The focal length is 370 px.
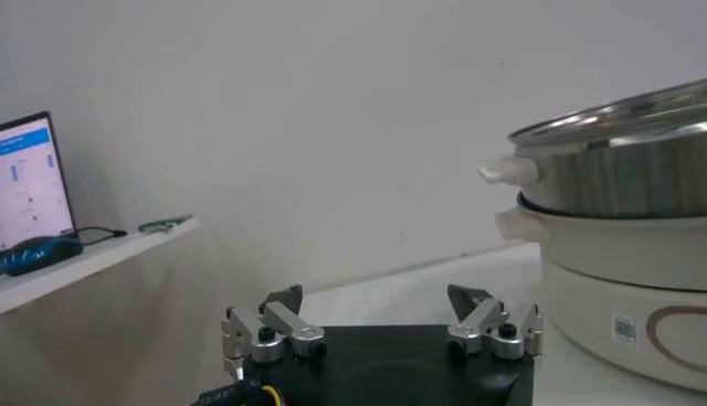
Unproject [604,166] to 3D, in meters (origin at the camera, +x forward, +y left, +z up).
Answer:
(0.273, -0.190, 0.032)

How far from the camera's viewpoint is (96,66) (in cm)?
72.5

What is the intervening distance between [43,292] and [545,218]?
483mm

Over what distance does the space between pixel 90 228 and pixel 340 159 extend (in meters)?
0.566

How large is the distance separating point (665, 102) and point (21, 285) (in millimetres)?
730

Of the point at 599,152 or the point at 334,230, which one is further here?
the point at 334,230

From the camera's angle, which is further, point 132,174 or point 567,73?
point 132,174

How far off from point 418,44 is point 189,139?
47.7 centimetres

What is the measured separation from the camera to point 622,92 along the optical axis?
61.4cm

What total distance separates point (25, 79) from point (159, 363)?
2.209 ft

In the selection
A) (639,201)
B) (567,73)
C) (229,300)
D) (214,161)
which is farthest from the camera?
(229,300)

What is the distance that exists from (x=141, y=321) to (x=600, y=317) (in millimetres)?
883

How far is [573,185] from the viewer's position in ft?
0.989

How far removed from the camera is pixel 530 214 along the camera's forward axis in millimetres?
359

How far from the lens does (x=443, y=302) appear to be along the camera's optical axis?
1.820ft

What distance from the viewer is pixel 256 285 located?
77.7cm

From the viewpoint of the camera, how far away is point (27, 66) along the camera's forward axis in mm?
742

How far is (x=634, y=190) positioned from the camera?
0.261m

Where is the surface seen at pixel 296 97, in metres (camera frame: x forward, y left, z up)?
(0.687, 0.108, 0.210)

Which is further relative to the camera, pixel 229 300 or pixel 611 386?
pixel 229 300

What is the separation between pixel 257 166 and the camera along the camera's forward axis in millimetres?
724

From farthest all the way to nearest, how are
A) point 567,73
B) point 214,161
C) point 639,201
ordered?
point 214,161 > point 567,73 > point 639,201

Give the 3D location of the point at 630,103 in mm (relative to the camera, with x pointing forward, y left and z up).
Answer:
(462, -354, 135)
